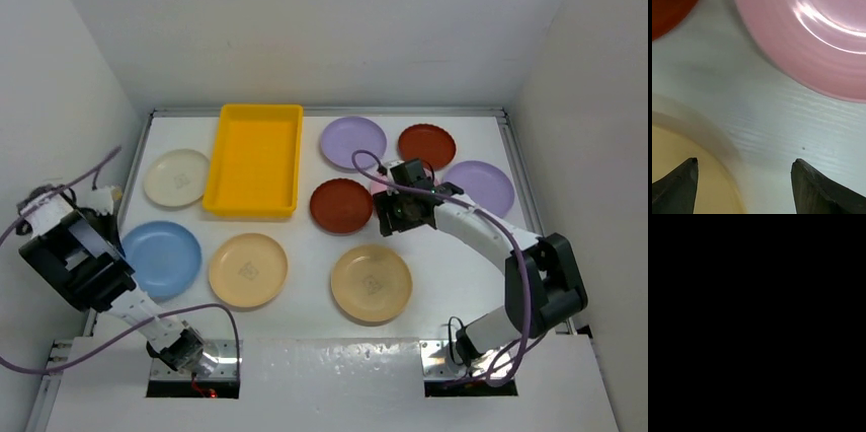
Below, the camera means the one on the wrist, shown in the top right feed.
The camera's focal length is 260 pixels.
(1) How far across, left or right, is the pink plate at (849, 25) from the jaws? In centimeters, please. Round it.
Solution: Estimate: 7 centimeters right.
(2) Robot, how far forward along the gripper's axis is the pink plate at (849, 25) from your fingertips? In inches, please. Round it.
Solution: 4 inches more.
